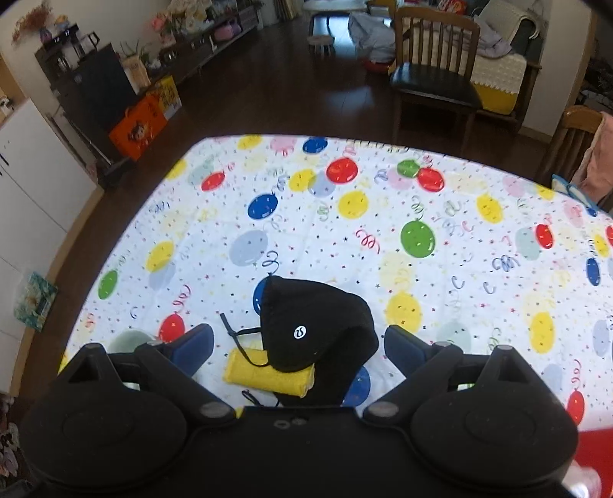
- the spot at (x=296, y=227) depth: 0.352 meters
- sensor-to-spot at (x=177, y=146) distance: 1.754 meters
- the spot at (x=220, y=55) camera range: 2.647 meters
